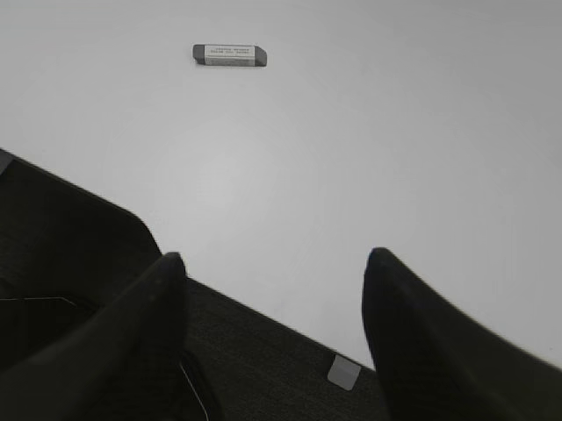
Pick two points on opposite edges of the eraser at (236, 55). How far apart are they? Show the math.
Real span ~ 6.4 cm
Endpoints: (192, 55), (266, 56)
Span in pixels = sqrt((266 - 192)**2 + (56 - 55)**2) = 74 px
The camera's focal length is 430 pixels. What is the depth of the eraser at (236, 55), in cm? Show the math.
Depth = focal length * real span / span in pixels = 430 * 6.4 / 74 = 37.2 cm
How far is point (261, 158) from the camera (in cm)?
35.2
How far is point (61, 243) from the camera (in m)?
1.019
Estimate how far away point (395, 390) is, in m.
0.099
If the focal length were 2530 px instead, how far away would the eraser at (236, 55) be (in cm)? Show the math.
Depth = focal length * real span / span in pixels = 2530 * 6.4 / 74 = 218.8 cm
